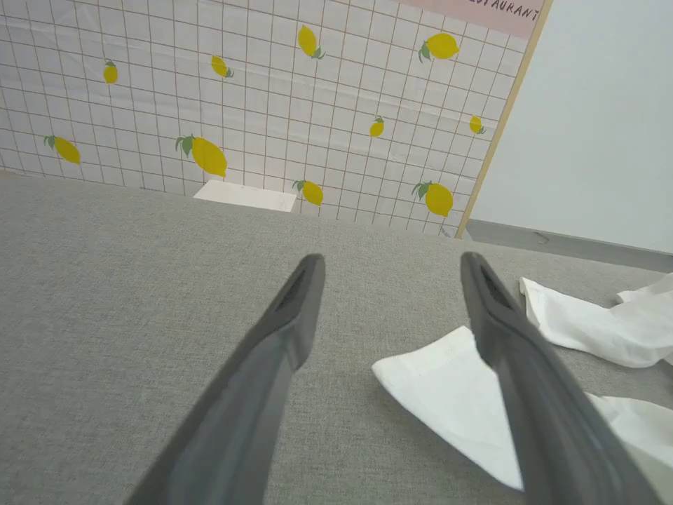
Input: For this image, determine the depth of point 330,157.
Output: 33.8 in
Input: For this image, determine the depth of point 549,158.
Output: 39.4 in
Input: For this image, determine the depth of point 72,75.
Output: 31.0 in
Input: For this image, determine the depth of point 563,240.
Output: 46.5 in
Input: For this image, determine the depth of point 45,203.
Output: 13.6 in
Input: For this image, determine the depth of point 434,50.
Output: 27.8 in
